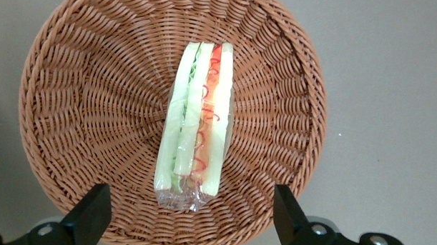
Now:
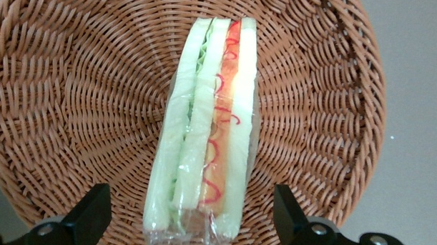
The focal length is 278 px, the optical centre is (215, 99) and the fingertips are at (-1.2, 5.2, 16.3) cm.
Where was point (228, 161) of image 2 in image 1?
[211, 144]
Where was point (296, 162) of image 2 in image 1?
[265, 153]
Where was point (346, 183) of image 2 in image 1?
[299, 167]
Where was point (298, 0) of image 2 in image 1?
[264, 30]
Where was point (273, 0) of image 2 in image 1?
[246, 29]
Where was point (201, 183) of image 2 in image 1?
[192, 158]
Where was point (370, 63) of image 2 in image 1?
[315, 78]
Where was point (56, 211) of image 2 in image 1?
[75, 191]
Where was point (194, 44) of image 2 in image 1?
[187, 62]
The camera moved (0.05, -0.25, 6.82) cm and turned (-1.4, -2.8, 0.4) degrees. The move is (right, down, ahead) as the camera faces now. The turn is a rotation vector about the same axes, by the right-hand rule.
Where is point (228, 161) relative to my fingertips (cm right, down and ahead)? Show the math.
In image 1: (211, 144)
Lens distortion: small
Without the rotation = (211, 144) rotated by (1.4, 2.8, -0.4) degrees = (225, 137)
Shift in y = 137 - 161 = -24 px
Pixels from centre = 137 - 99 = 38 px
Depth = (focal length * move down - pixels from centre * move ahead) / shift = (278 * (-0.25) - 38 * 6.82) / (-24) = (-69.5 - 259.16) / (-24) = -328.66 / (-24) = 13.7 cm
Right of the camera = (x - centre x) * depth / focal length = (228 - 215) * 13.7 / 278 = 0.6 cm
Down from the camera = (y - centre y) * depth / focal length = (161 - 99) * 13.7 / 278 = 3.1 cm
Offset = (right, down, depth) - fingertips = (0.6, 3.1, 13.7) - (-1.2, 5.2, 16.3) = (1.8, -2.1, -2.6) cm
Would the fingertips close on that exact spot? no
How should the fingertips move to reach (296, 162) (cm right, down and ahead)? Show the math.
In image 1: (265, 153)
Lens distortion: small
Without the rotation = (265, 153) rotated by (1.4, 2.8, -0.4) degrees = (279, 146)
Shift in x = 279 - 296 = -17 px
Pixels from centre = 279 - 215 = 64 px
Depth = (focal length * move right - pixels from centre * move ahead) / shift = (278 * 0.05 - 64 * 6.82) / (-17) = (13.9 - 436.48) / (-17) = -422.58 / (-17) = 24.9 cm
Right of the camera = (x - centre x) * depth / focal length = (296 - 215) * 24.9 / 278 = 7.3 cm
Down from the camera = (y - centre y) * depth / focal length = (162 - 99) * 24.9 / 278 = 5.6 cm
Offset = (right, down, depth) - fingertips = (7.3, 5.6, 24.9) - (-1.2, 5.2, 16.3) = (8.5, 0.4, 8.6) cm
Would the fingertips close on that exact spot? no
